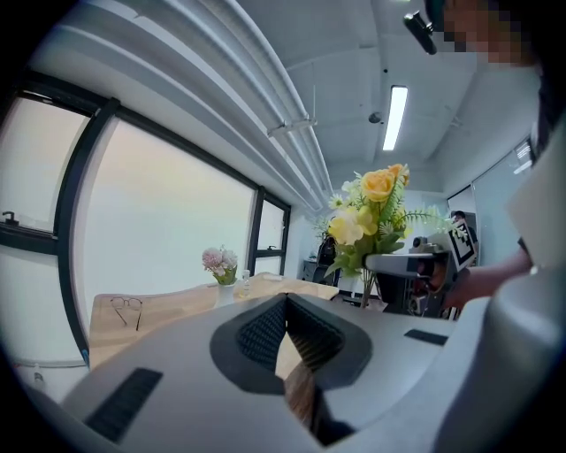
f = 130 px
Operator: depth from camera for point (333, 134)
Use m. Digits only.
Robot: 2.43
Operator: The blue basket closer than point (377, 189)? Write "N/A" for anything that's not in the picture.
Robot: N/A
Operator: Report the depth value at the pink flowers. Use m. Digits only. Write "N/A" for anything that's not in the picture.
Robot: 0.37
